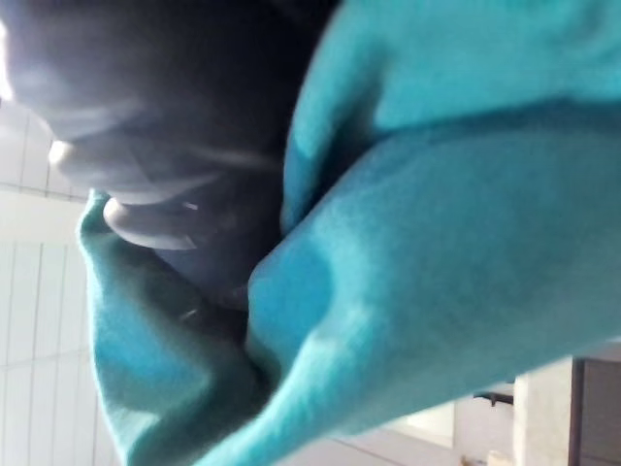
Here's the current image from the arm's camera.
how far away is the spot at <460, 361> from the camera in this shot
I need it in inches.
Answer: 3.1
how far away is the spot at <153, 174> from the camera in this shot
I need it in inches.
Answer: 2.4
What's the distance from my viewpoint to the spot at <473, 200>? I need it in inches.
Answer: 2.8
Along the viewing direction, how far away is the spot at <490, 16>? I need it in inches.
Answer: 1.7
